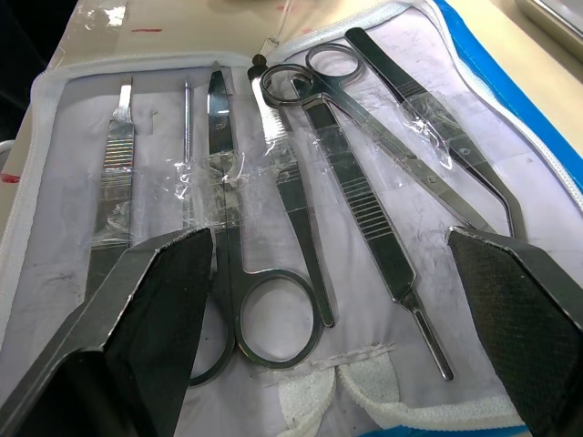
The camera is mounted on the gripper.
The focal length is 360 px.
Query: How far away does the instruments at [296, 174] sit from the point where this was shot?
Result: Looks like 4.6 inches.
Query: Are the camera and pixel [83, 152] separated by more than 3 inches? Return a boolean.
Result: true
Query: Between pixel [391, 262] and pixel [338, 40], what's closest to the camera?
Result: Pixel [391, 262] is closest.
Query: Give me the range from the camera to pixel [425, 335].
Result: 3.5 inches, roughly.
